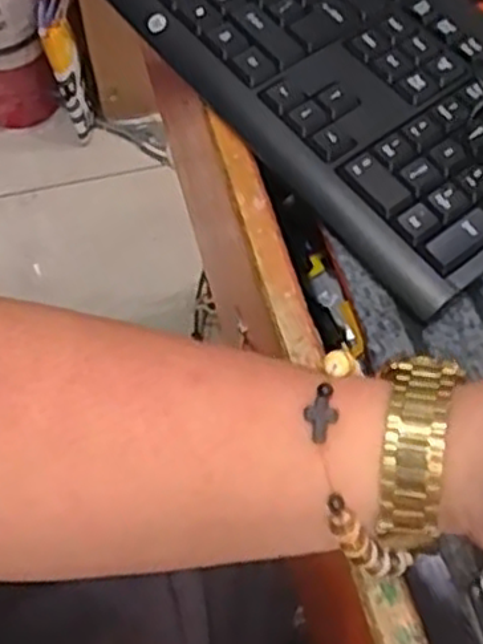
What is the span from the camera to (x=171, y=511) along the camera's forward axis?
0.30 meters

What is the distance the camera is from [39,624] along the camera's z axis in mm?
485

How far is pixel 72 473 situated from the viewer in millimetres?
298

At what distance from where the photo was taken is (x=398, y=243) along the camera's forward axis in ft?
1.21

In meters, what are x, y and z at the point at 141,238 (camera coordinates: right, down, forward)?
(-0.154, -0.131, 1.314)

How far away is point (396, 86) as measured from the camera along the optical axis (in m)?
0.41

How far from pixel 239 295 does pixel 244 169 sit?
0.10 meters

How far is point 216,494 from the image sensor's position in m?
0.30

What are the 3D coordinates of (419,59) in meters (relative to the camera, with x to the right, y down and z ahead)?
(0.092, -0.136, 0.416)

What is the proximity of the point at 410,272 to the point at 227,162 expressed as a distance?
114 millimetres

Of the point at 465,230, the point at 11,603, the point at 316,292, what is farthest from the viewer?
the point at 316,292

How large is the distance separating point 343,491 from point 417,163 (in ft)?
0.56

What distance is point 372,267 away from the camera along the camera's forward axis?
37.7 centimetres

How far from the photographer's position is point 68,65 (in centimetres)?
126.7

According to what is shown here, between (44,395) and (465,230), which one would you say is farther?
(465,230)

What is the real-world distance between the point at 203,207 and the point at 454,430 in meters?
0.26

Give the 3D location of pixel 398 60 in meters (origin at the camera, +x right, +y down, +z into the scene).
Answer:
(0.081, -0.135, 0.417)

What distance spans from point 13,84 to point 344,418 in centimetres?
120.5

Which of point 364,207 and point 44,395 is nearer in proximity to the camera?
point 44,395

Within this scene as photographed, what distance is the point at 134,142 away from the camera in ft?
4.60

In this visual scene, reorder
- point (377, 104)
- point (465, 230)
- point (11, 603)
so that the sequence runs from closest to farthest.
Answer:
point (465, 230), point (377, 104), point (11, 603)

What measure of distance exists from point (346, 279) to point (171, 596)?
24.6 cm

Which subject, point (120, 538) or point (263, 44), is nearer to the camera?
point (120, 538)
